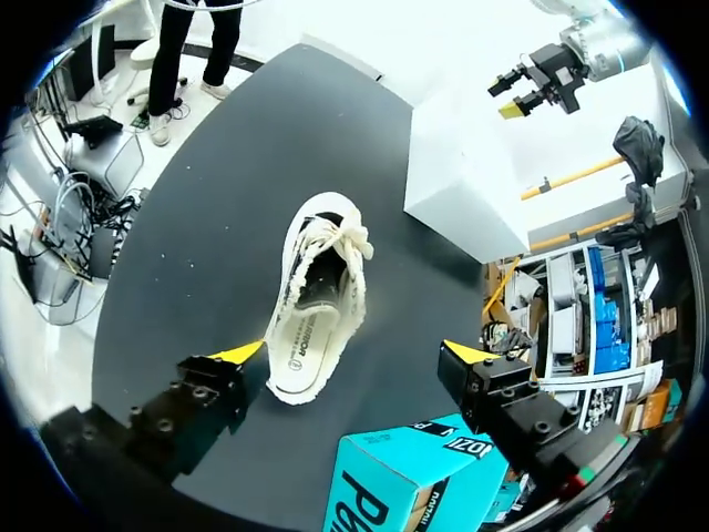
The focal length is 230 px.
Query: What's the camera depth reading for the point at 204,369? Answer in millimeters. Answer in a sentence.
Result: The point at 204,369 sits about 69 mm away.
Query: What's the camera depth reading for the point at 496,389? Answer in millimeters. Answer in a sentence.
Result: The point at 496,389 sits about 60 mm away.
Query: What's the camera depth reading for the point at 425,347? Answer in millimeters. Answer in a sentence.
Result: The point at 425,347 sits about 385 mm away.
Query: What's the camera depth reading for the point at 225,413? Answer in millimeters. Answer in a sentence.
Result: The point at 225,413 sits about 62 mm away.
